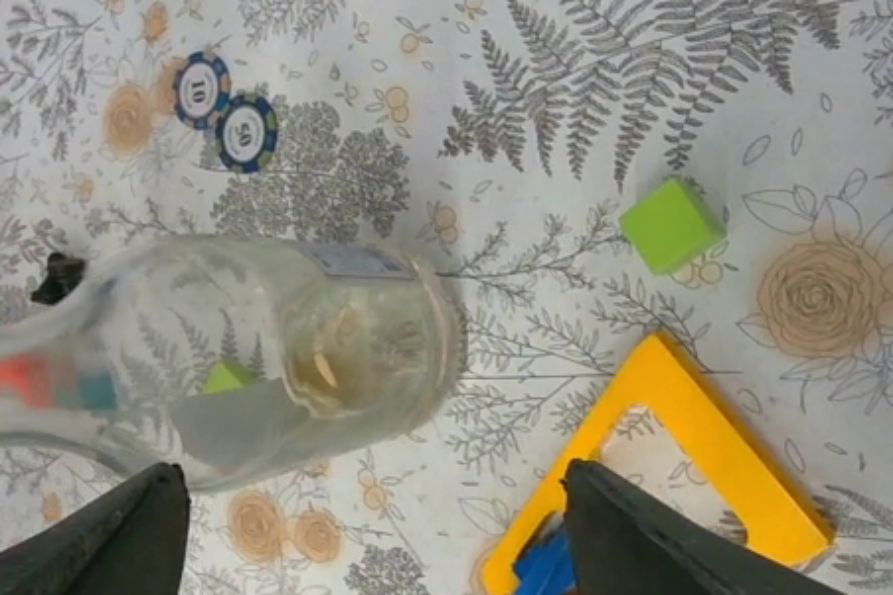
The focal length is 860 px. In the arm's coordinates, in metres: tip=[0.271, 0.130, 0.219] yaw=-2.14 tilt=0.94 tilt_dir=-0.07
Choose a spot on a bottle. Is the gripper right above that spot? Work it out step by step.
Bottle: pixel (234, 356)
Where the gripper would land: (679, 381)
Error right in the picture ≈ -0.103 m
Error up in the picture ≈ 0.014 m
Picture right, in the arm's axes = (cos(yaw), sin(yaw)) = (cos(-2.14), sin(-2.14)) = (-0.539, -0.842)
Picture up, in the arm's axes = (-sin(yaw), cos(yaw)) = (0.842, -0.539)
Move = error right · picture right + error up · picture up = -0.103 · (-0.539, -0.842) + 0.014 · (0.842, -0.539) = (0.067, 0.079) m
Target = tip + move = (0.271, 0.130) + (0.067, 0.079) = (0.338, 0.209) m
Distance to move = √(0.067² + 0.079²) = 0.104 m
Lined up (within 0.02 m)? 0.104 ≥ 0.02, so no
